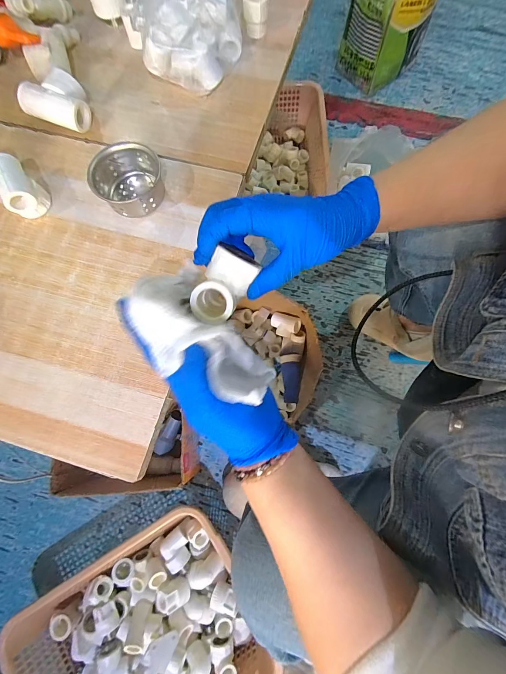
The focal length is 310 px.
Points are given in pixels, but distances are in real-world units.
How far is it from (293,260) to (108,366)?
20.6 cm

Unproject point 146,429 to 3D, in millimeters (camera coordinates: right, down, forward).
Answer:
(-100, 88, 290)

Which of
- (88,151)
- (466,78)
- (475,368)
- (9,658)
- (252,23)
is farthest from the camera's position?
(466,78)

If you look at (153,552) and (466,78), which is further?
(466,78)

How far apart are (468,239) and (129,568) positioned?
80.0 cm

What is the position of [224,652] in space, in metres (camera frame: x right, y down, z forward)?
(-0.054, 0.592, 0.577)

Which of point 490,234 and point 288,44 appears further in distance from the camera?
point 288,44

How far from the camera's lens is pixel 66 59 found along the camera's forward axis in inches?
15.85

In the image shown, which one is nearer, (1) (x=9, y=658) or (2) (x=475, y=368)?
(2) (x=475, y=368)

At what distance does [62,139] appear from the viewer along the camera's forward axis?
383 mm

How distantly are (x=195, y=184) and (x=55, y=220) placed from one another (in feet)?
0.55

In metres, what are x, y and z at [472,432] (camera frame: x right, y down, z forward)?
(0.139, 0.061, 0.195)

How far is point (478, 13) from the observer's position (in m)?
1.05

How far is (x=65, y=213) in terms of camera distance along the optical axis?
354 millimetres

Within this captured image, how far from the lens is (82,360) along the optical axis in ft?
1.01

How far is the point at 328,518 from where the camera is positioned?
0.752 ft

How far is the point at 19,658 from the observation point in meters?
0.57

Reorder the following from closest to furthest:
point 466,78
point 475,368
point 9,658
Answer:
point 475,368 < point 9,658 < point 466,78

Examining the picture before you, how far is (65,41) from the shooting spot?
0.41 metres

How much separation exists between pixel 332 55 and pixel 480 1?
573 millimetres

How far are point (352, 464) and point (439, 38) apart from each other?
1377mm

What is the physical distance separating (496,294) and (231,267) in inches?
8.07

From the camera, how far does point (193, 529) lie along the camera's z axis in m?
0.62
